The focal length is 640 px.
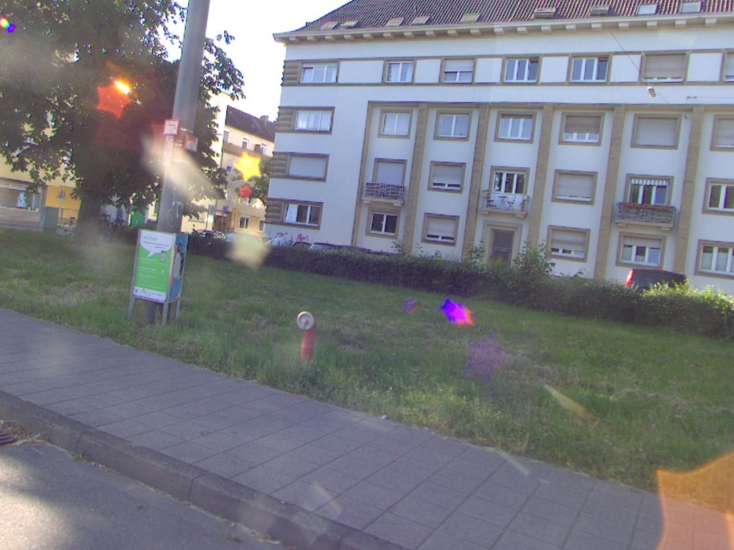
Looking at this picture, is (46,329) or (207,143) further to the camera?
(207,143)

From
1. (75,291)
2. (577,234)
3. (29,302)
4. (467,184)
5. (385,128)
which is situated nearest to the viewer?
(29,302)

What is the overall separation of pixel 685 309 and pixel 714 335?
100cm

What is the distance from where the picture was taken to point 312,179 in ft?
140

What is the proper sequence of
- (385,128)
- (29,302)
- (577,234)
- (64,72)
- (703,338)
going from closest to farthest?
(29,302), (703,338), (64,72), (577,234), (385,128)

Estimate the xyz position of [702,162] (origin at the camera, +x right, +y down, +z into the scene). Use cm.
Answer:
(1719, -558, 3388)

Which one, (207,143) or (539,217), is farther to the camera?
(539,217)

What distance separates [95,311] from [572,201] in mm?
32353

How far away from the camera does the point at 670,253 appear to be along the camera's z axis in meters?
34.4

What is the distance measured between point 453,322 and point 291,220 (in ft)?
104

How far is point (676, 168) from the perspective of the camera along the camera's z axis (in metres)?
34.4

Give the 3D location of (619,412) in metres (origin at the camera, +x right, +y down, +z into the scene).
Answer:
(2.49, 1.31, 6.57)

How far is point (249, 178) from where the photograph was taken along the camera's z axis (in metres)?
65.0

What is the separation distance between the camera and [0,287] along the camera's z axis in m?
9.49

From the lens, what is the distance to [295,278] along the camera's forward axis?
21.3 meters

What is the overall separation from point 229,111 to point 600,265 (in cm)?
5240

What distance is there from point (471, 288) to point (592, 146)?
18179mm

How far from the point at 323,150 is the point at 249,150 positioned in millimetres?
33056

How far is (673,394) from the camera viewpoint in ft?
27.3

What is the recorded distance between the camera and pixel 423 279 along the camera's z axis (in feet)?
73.6

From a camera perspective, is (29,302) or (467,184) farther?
(467,184)

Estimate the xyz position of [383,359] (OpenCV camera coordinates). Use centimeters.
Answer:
(19, 100, 794)

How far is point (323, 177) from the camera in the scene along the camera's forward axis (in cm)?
4265
